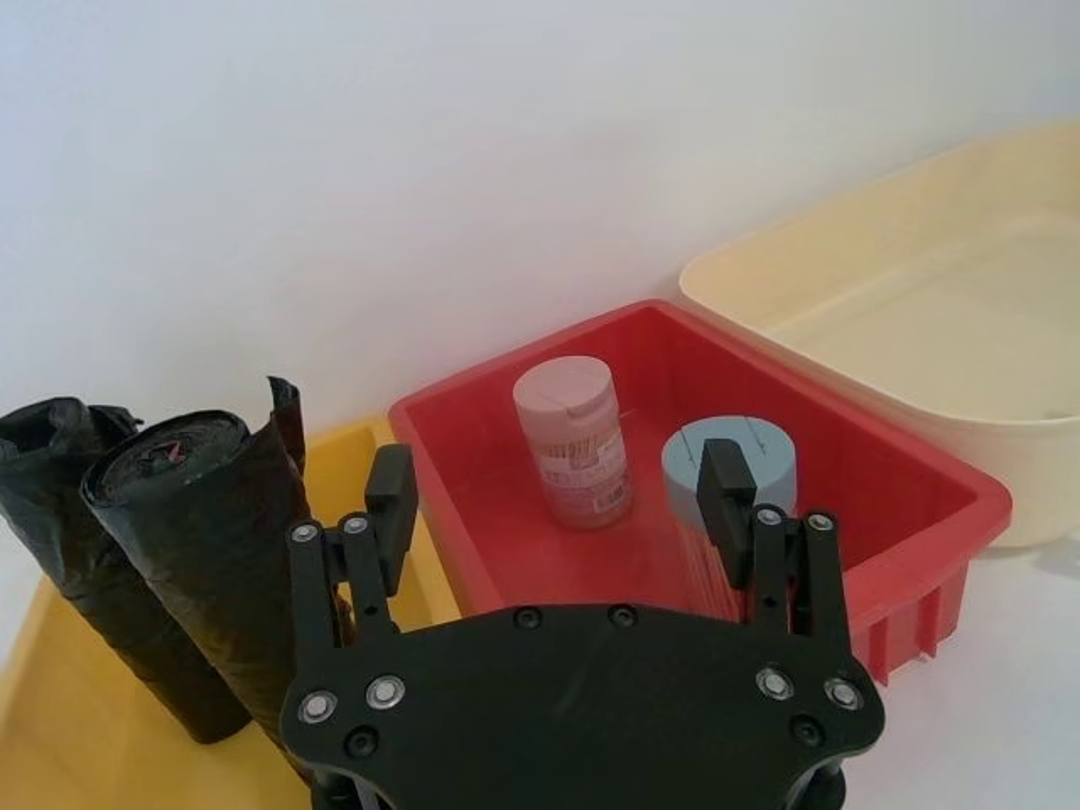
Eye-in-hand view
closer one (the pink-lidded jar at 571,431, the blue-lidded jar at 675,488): blue-lidded jar
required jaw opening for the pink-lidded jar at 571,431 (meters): 0.05
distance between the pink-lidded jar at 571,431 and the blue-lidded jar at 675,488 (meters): 0.08
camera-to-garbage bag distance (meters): 0.23
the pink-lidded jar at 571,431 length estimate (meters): 0.10
